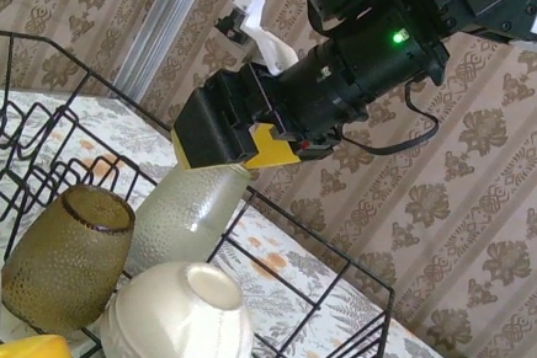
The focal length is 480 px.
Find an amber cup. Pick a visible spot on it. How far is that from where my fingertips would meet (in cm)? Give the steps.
Where the fingertips would meet: at (311, 355), depth ≈ 9.4 cm
Amber cup: at (60, 272), depth ≈ 29.9 cm
Ahead = object depth − fingertip depth = 29.9 − 9.4 = 20.5 cm
Right of the fingertips ≈ -15.3 cm
Down from the fingertips ≈ 2.3 cm
Distance = √(ahead² + right² + down²) = √(20.5² + (-15.3)² + 2.3²) = 25.7 cm
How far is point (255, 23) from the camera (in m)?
0.38
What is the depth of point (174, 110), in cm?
85.7
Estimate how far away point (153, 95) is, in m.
0.87
